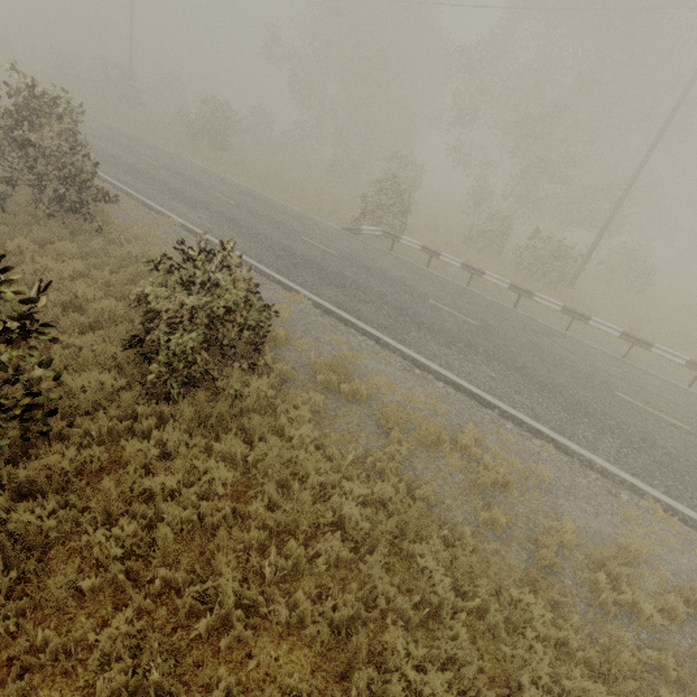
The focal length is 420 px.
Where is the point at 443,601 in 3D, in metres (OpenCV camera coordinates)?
(1.18, 3.13, 5.06)

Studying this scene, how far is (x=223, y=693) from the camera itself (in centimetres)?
369

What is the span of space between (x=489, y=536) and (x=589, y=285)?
19.7m

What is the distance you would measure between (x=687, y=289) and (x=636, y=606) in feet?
102

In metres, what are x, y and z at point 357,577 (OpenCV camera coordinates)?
(0.11, 2.81, 5.01)

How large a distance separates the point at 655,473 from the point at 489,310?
7.31m

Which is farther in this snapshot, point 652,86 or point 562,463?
point 652,86

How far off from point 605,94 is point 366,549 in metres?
29.5

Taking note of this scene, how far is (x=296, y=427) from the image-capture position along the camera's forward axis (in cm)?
694

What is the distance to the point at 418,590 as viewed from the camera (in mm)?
5272

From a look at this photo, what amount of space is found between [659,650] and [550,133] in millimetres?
23860

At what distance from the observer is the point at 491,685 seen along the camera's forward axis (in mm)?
4550

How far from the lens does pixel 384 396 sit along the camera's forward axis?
8613 millimetres

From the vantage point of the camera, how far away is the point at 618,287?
2347 centimetres

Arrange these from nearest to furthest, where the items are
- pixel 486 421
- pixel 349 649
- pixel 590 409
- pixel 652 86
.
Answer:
pixel 349 649
pixel 486 421
pixel 590 409
pixel 652 86

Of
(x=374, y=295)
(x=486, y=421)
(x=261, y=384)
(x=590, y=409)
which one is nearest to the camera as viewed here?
(x=261, y=384)

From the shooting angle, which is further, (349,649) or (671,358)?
(671,358)

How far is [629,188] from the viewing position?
18.3 metres

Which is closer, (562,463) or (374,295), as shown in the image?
(562,463)

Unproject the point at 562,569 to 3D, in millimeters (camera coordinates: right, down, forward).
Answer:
(3104, 3224, 5988)

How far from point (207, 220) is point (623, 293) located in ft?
71.2

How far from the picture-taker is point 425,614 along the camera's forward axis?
507 cm

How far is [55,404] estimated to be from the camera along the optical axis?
6457mm
